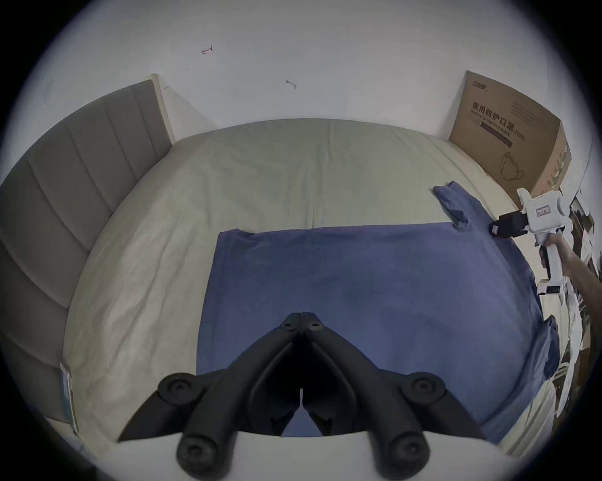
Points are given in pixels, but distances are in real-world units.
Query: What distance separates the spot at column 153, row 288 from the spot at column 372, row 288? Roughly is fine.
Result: About 0.30 m.
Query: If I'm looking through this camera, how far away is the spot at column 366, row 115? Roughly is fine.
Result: About 0.65 m.
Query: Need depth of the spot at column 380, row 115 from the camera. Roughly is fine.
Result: About 0.64 m.
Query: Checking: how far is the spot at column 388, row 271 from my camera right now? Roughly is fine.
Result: About 0.21 m.
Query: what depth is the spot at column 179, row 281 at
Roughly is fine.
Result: About 0.20 m.
